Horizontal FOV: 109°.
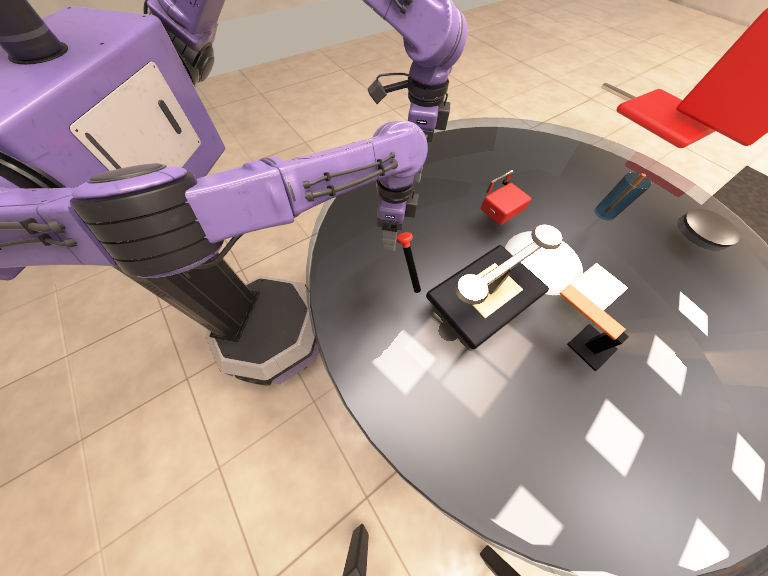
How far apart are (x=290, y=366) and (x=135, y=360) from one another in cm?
84.9

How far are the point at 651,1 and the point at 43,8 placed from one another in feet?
25.275

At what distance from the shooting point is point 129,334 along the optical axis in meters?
1.431

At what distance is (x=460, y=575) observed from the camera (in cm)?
102.3

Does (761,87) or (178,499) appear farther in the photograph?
(761,87)

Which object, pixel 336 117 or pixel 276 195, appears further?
pixel 336 117

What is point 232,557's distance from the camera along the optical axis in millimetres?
1029

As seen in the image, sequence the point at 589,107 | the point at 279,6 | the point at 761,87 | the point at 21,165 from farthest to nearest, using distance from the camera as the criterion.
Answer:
1. the point at 279,6
2. the point at 589,107
3. the point at 761,87
4. the point at 21,165

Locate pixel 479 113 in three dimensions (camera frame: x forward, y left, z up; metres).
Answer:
(2.540, -0.889, 1.624)

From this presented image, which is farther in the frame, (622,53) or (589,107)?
(622,53)

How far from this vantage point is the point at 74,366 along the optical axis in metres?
1.345

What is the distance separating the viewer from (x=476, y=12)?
3751 millimetres

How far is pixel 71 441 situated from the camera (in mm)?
1193

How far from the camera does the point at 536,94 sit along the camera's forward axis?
273.7cm

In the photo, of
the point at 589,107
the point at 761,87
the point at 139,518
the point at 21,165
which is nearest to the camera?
the point at 21,165

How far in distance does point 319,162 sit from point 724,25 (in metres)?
6.881

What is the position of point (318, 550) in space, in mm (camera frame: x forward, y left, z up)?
(1045, 251, -1005)

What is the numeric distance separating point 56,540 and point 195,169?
154.5 cm

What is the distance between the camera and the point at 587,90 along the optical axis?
2805 mm

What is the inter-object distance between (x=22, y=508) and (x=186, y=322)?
870 mm

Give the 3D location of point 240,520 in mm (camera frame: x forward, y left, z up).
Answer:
(1081, 568, -921)

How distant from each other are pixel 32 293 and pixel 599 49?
18.676 ft

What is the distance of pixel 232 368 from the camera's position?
1.153m
